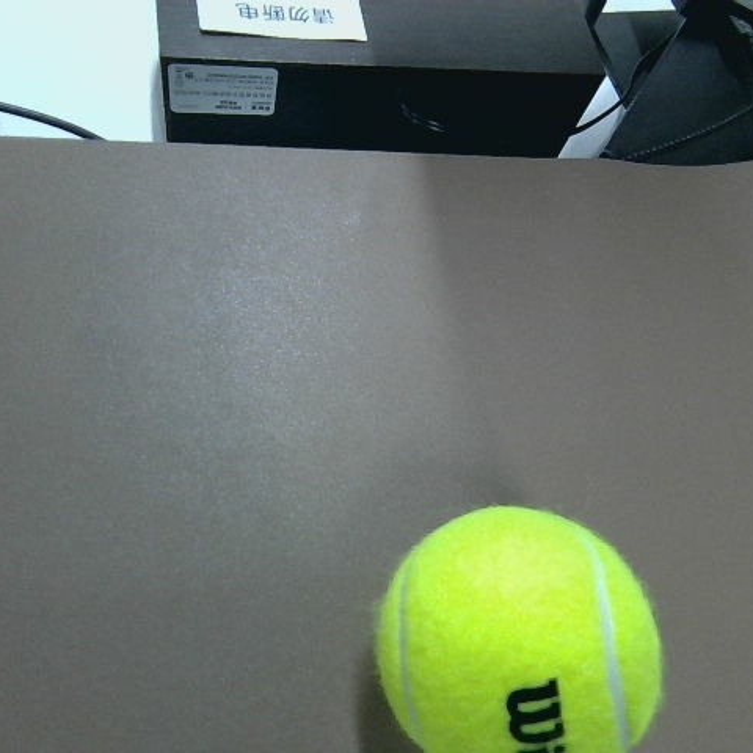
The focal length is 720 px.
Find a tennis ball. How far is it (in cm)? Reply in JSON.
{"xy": [518, 639], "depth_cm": 16.1}
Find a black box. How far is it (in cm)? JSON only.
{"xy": [455, 77], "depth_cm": 34.8}
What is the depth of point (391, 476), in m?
0.238
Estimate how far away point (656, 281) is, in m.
0.296
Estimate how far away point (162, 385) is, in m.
0.233
